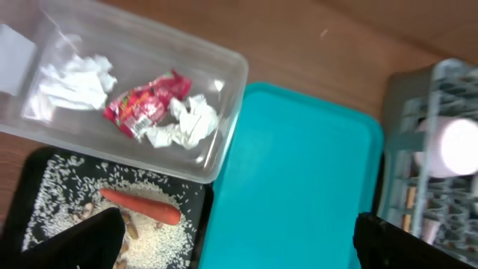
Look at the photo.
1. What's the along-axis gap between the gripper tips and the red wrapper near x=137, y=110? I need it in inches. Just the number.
11.4
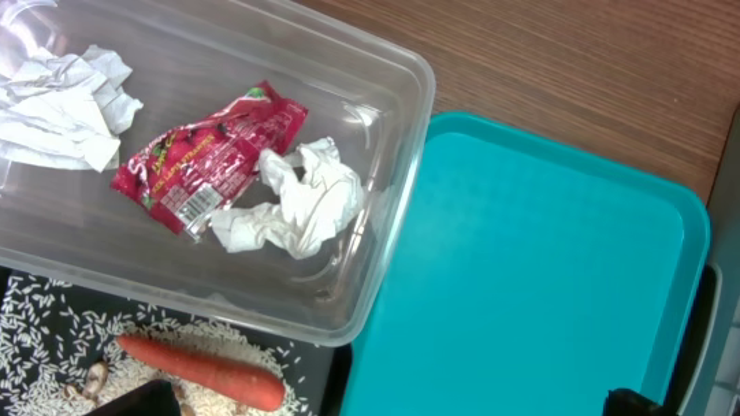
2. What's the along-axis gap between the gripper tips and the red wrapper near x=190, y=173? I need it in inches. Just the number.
9.5
